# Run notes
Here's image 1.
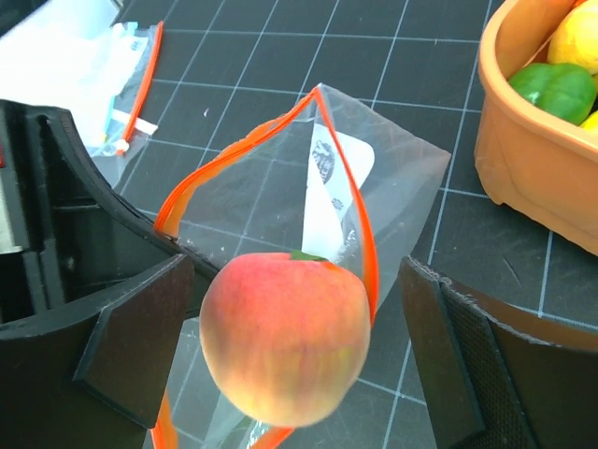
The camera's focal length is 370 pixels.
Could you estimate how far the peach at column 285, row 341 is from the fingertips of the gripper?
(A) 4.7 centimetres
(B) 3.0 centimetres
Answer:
B
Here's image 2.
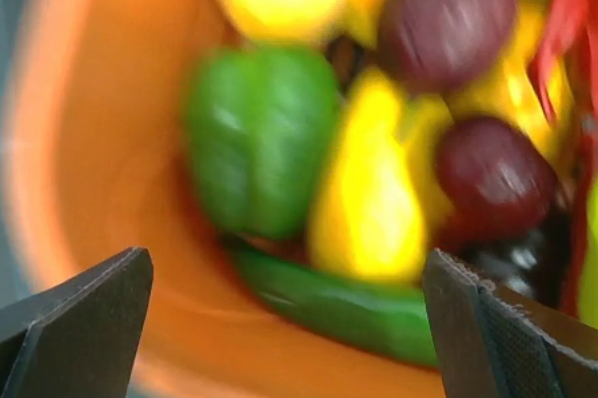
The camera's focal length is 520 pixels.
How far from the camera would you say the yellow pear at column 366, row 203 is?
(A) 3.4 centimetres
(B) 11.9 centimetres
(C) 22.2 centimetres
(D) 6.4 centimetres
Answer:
C
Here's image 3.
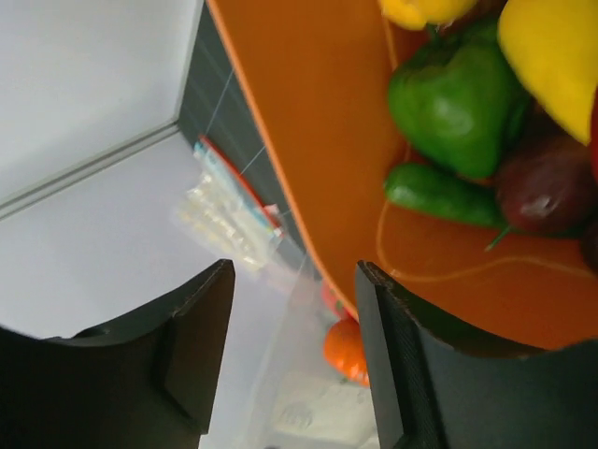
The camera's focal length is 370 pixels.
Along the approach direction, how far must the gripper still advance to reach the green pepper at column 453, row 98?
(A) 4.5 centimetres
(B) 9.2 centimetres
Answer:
B
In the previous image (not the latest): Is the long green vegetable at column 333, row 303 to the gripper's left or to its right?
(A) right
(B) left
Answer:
A
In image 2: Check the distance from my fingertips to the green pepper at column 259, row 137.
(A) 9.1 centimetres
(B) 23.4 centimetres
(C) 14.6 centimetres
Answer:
A
